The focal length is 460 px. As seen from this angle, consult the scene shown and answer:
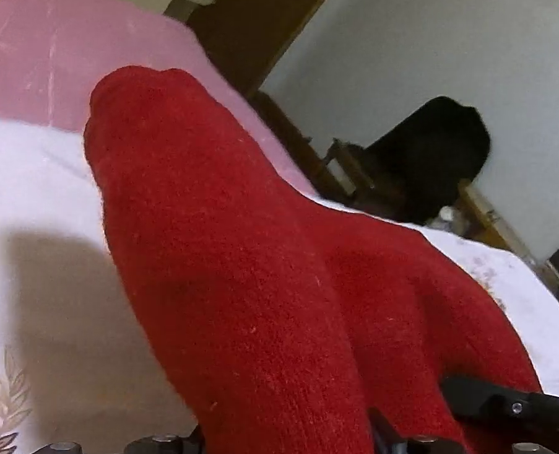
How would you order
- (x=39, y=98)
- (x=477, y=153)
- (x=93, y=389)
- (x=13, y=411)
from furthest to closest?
(x=477, y=153) → (x=39, y=98) → (x=93, y=389) → (x=13, y=411)

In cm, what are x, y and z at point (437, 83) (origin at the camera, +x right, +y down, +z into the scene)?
(91.1, -87.7, 253.8)

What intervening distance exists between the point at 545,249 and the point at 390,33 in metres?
1.69

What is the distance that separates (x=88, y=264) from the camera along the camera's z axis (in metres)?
0.28

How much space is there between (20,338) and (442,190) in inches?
92.49

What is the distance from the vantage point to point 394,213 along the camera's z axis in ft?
7.57

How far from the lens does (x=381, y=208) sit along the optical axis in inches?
89.26

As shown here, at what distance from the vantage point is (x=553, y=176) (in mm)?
1994

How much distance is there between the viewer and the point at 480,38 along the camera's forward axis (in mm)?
2343

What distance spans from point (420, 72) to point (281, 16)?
3.831ft

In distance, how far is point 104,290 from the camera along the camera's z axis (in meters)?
0.28

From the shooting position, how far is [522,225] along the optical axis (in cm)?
210.2

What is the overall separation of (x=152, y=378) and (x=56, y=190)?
170 millimetres

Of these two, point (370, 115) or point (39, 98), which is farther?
point (370, 115)

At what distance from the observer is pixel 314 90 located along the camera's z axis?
3.23 metres

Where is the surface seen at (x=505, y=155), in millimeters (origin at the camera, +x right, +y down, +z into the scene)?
(1163, -413, 2205)

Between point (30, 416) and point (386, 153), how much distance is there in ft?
8.31

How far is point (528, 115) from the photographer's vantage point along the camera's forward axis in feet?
6.95

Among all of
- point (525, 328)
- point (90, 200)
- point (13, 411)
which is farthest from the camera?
point (525, 328)

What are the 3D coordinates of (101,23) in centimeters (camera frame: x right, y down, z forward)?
(-67.9, -81.3, 158.6)

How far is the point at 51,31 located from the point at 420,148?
1890 mm

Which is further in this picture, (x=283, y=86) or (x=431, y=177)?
(x=283, y=86)

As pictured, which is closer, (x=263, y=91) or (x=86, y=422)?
(x=86, y=422)
